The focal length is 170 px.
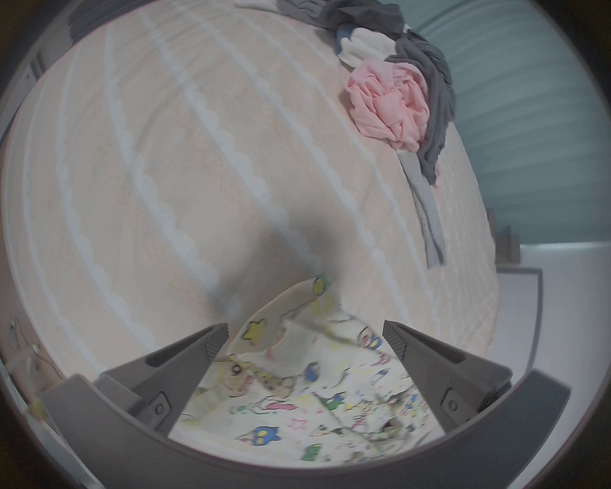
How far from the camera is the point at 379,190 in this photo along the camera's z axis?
207 mm

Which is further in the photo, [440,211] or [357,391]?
[440,211]

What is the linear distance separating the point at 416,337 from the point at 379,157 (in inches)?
9.29

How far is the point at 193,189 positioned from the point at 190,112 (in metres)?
0.08

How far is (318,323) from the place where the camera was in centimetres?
12.9

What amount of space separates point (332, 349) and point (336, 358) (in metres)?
0.01

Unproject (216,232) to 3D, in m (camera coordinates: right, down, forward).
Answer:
(-0.071, -0.009, 0.122)

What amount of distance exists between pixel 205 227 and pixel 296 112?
0.16 m

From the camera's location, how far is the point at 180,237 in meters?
0.11

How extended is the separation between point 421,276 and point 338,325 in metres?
0.21

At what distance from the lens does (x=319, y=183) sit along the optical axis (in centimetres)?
16.6

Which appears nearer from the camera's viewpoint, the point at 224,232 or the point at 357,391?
the point at 224,232

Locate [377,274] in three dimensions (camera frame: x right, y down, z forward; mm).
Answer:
(93, 38, 199)

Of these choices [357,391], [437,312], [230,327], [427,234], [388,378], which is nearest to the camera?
[230,327]

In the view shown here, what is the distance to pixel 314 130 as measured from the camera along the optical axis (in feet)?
0.54

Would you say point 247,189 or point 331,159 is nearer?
point 247,189

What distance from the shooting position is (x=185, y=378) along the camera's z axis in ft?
0.15

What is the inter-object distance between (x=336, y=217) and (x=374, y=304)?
121 mm

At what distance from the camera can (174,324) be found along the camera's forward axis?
10.3 cm

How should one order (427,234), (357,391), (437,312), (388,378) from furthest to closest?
(437,312), (427,234), (388,378), (357,391)

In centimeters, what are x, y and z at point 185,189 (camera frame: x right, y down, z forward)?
(-9.6, -4.4, 11.1)

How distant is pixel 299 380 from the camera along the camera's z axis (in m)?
0.10

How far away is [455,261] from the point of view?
345 millimetres
